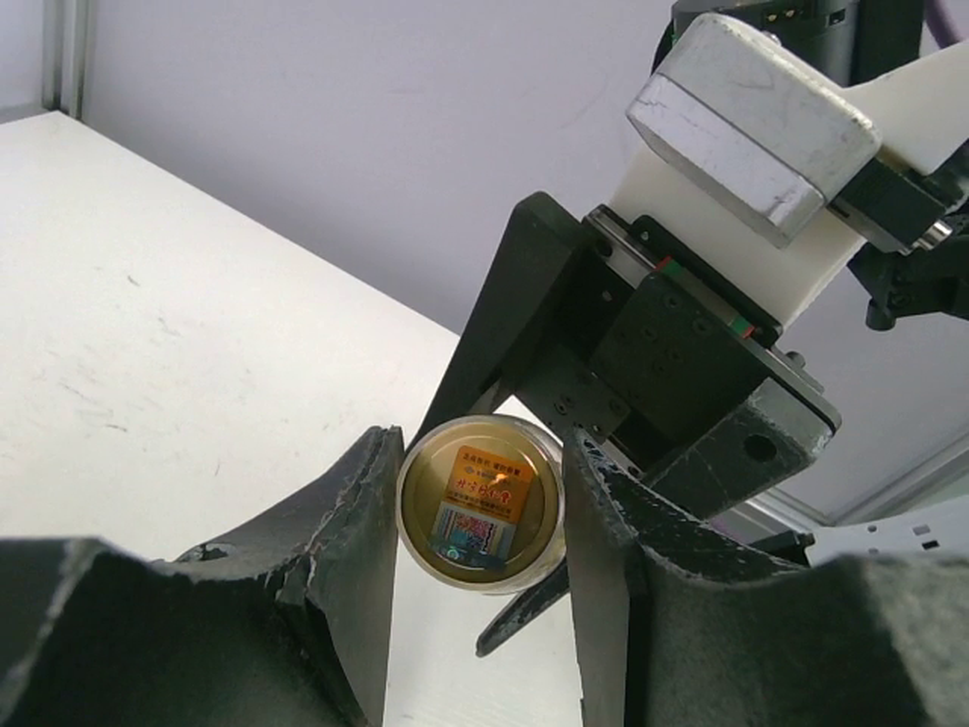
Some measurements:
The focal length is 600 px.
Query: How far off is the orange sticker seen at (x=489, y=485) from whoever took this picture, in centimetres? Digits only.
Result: 12.9
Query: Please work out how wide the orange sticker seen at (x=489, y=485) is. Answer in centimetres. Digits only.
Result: 1.7
